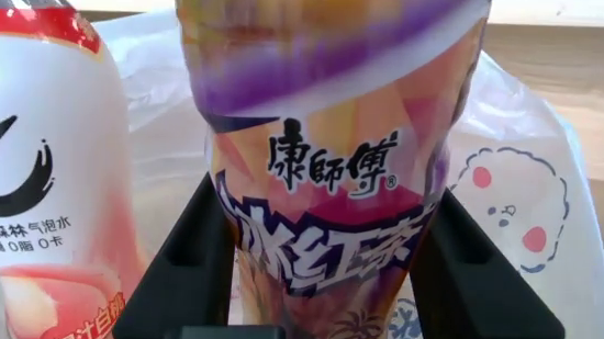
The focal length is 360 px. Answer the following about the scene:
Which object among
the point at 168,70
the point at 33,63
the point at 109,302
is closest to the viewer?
the point at 33,63

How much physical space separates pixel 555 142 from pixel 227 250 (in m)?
0.132

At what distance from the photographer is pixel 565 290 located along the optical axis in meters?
0.120

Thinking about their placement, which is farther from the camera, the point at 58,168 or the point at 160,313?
the point at 58,168

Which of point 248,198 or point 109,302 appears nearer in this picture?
point 248,198

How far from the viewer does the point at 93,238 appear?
130mm

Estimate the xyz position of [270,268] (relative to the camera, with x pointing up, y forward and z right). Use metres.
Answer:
(-0.024, 0.089, -0.008)

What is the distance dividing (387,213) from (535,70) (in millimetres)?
356

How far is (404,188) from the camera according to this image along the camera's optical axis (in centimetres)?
7.6

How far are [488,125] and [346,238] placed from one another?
4.59 inches

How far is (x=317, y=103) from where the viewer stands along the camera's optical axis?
0.203 ft

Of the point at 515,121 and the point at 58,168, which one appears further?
the point at 515,121

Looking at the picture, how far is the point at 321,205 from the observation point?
74mm

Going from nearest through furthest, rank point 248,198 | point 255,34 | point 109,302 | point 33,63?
point 255,34 → point 248,198 → point 33,63 → point 109,302

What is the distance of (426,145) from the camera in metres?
0.072

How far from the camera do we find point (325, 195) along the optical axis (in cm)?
7.3

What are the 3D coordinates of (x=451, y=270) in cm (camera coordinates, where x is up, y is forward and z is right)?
(-2.2, 7.9, 3.3)

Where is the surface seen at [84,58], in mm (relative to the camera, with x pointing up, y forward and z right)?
(36, 114, -70)

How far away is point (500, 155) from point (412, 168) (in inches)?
4.29

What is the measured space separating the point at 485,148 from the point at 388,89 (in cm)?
12.8

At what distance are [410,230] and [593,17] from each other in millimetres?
261

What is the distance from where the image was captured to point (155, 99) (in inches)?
8.66

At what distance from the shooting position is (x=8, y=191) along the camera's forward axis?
106 mm
